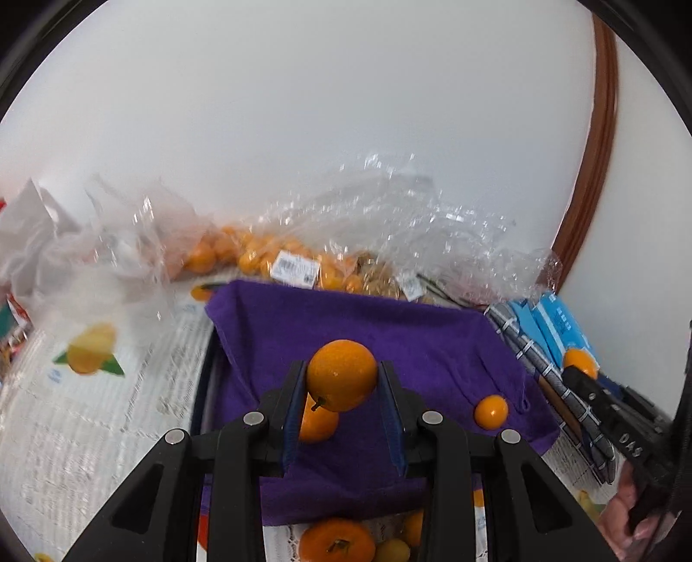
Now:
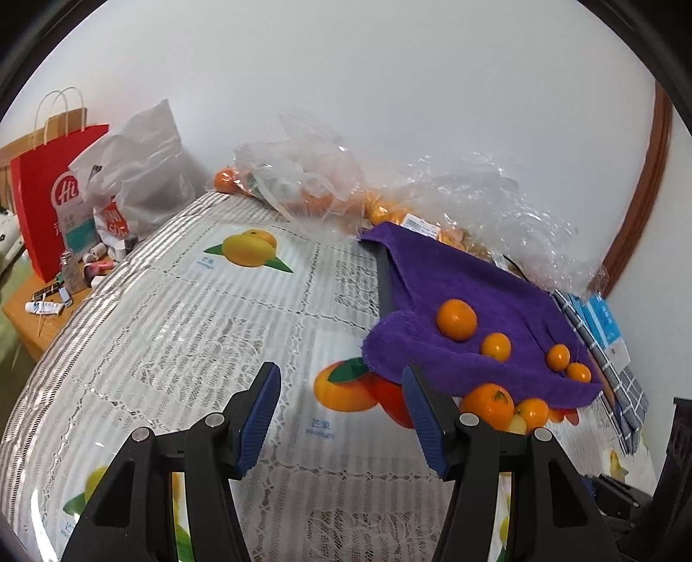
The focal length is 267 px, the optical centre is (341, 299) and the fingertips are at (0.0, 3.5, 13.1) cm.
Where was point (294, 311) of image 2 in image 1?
[119, 429]
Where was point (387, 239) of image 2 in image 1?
[222, 311]
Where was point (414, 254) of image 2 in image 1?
[272, 316]
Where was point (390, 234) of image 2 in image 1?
[232, 300]
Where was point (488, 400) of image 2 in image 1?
[320, 553]
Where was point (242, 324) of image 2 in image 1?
[78, 448]
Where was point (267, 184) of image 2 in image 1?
[115, 258]
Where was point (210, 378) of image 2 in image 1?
[61, 507]
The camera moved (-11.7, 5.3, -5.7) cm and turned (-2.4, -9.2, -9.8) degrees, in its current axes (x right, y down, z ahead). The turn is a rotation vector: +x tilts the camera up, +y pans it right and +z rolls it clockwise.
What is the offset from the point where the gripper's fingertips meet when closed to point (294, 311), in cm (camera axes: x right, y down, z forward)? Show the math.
In image 1: (119, 429)
Lens distortion: too large to triangulate
Depth ~ 21.0 cm
Right of the camera = (x - centre x) * depth / focal length = (294 - 341) * 21.0 / 267 = -3.7 cm
Down from the camera = (y - centre y) * depth / focal length = (311 - 299) * 21.0 / 267 = 0.9 cm
From the fingertips = (right, down, depth) - fingertips = (-3.7, 0.9, 21.0) - (0.0, 3.5, 13.1) = (-3.7, -2.6, 7.9) cm
Would the fingertips close on that exact spot? no
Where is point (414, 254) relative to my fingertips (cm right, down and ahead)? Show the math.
In image 1: (272, 316)
Lens distortion: small
Without the rotation = (272, 316) rotated by (2.4, 9.2, 9.8) degrees = (315, 296)
Disparity in x = 315 - 414 = -99 px
Pixels from centre = 315 - 341 = -26 px
Depth = (focal length * move right - pixels from centre * move ahead) / disparity = (267 * (-11.7) - (-26) * (-5.7)) / (-99) = (-3123.9 - 148.2) / (-99) = -3272.1 / (-99) = 33.1 cm
Right of the camera ~ 9.3 cm
Down from the camera ~ -5.9 cm
From the fingertips = (right, down, depth) - fingertips = (9.3, -5.9, 33.1) - (0.0, 3.5, 13.1) = (9.3, -9.4, 20.0) cm
Would the fingertips close on that exact spot? no
